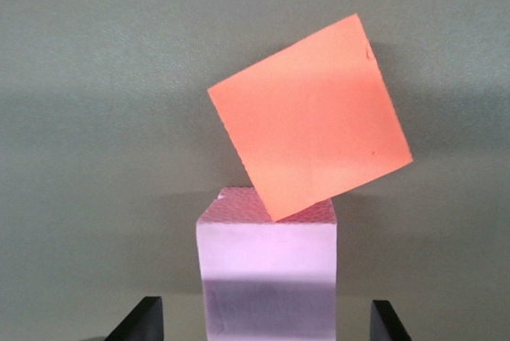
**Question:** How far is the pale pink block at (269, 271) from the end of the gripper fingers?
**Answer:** 29 mm

